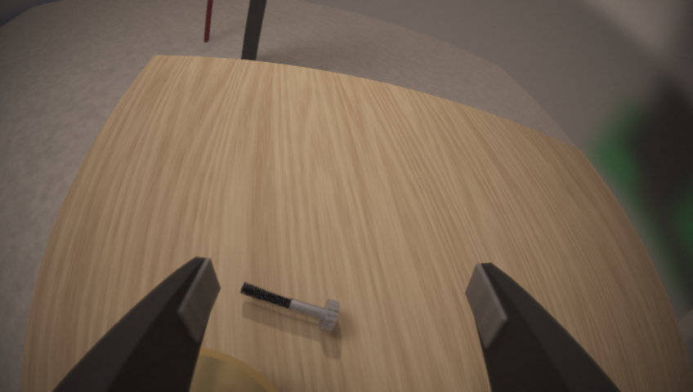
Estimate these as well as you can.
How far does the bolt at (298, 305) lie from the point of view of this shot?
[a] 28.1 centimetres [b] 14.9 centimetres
b
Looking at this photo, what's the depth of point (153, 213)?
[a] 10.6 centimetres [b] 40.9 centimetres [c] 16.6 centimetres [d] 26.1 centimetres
c
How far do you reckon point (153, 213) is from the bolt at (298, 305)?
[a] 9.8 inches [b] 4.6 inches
b
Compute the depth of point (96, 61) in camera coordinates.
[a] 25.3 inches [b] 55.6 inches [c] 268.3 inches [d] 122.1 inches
b
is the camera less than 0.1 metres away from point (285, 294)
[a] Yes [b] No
b
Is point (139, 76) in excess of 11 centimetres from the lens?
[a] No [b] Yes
b
